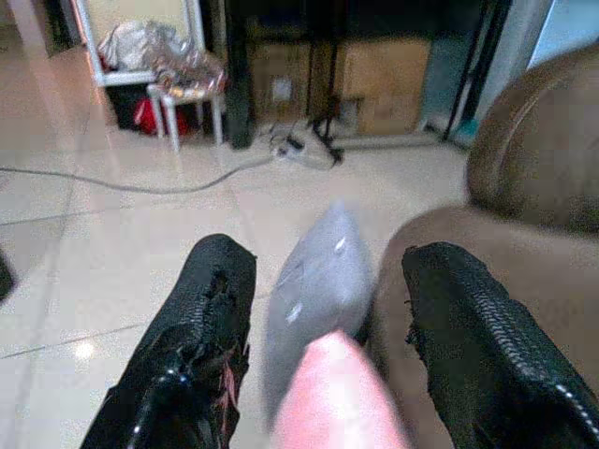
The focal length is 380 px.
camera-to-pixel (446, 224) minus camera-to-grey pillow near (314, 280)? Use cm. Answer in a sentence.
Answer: From the viewpoint, pixel (446, 224) is farther than the grey pillow near (314, 280) by approximately 9.6 cm.
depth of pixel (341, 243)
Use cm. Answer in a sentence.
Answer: The picture puts pixel (341, 243) at a depth of 54.4 cm.
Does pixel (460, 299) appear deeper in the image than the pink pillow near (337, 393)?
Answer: Nope.
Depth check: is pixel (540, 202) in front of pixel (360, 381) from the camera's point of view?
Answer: Nope.
